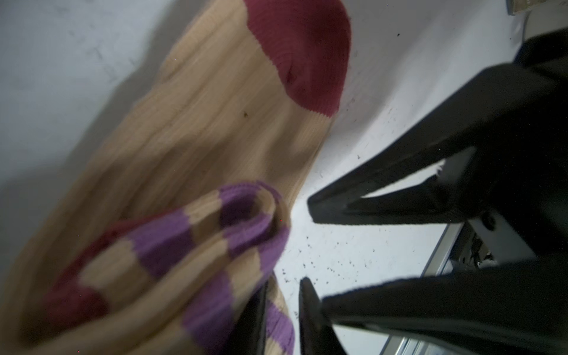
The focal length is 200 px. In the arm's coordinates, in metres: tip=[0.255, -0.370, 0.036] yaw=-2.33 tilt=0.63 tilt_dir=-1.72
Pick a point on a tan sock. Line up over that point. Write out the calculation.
Tan sock: pixel (200, 138)
Where the gripper would land: (261, 265)
Error right in the picture ≈ -0.031 m
Error up in the picture ≈ 0.066 m
Picture right, in the arm's axes = (cos(yaw), sin(yaw)) = (cos(-2.33), sin(-2.33)) = (-0.688, -0.725)
Picture up, in the arm's axes = (-sin(yaw), cos(yaw)) = (0.725, -0.688)
Move = error right * picture right + error up * picture up = -0.031 * (-0.688, -0.725) + 0.066 * (0.725, -0.688) = (0.069, -0.023) m
Goal = tip + move = (0.255, -0.370) + (0.069, -0.023) = (0.324, -0.393) m
Length of the move = sqrt(0.069^2 + (-0.023)^2) = 0.073 m
Lined up already (within 0.02 m)? 0.073 >= 0.02, so no
